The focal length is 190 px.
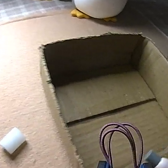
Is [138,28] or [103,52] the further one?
[138,28]

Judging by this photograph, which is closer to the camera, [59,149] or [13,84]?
[59,149]

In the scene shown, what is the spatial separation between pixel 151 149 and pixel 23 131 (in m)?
0.182

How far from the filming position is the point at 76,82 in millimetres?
310

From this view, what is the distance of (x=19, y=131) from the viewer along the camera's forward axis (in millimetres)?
246

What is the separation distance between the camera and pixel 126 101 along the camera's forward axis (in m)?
0.299

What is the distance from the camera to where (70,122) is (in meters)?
0.261

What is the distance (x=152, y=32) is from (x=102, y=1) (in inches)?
6.15

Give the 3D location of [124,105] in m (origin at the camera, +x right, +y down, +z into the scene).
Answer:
(0.063, 0.033, 0.293)

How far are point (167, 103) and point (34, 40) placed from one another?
27.4cm

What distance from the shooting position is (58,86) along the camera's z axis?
0.301 meters

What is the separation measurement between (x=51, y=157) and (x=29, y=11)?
1.156ft

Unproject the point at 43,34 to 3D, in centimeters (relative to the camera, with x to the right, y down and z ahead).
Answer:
(-8.6, -10.1, 37.8)

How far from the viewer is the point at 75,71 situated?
0.310 meters

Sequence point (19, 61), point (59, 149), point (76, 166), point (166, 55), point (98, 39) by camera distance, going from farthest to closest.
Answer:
point (166, 55) → point (19, 61) → point (98, 39) → point (59, 149) → point (76, 166)

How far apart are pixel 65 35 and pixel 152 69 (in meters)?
0.188

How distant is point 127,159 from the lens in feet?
0.783

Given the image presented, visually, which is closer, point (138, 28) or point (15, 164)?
point (15, 164)

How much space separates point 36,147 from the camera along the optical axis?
23.7 cm

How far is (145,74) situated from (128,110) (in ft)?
0.279

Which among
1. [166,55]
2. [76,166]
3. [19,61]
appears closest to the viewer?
[76,166]

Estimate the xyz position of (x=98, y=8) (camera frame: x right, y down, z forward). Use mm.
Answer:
(26, -172, 406)

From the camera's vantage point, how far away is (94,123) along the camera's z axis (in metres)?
0.264
